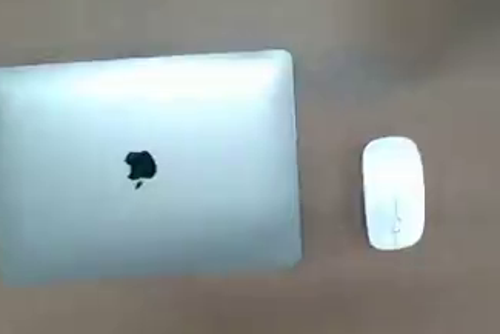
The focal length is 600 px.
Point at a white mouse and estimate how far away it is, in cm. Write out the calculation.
Position in the image: (391, 159)
Edge pixels: (391, 137), (397, 248)
Span in the image = √((397 - 391)² + (248 - 137)²) = 111 px
Real span ≈ 11.0 cm
Depth = focal length × real span / span in the image = 600 × 11.0 / 111 = 59.5 cm
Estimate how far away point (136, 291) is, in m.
0.610
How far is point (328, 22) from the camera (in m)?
0.568
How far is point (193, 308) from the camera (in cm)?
61.4
